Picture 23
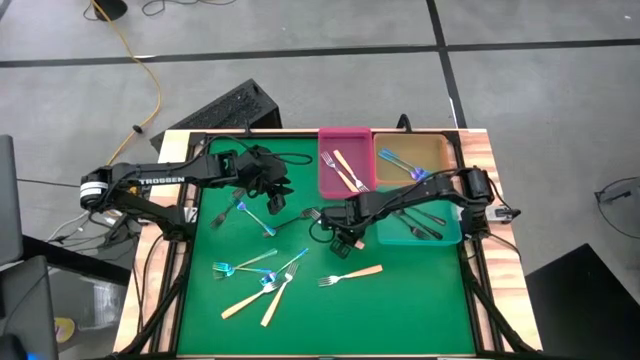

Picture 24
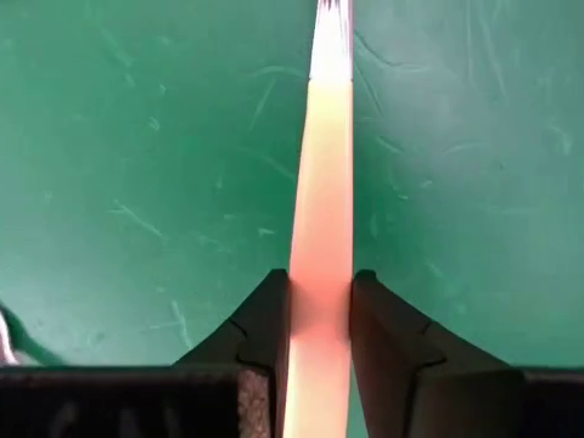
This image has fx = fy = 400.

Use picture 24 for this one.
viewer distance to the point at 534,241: 122mm.
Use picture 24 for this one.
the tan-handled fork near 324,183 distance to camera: 98mm.
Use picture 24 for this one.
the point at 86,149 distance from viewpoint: 127mm.
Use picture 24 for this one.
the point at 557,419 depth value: 36mm.
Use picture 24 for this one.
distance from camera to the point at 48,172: 130mm.
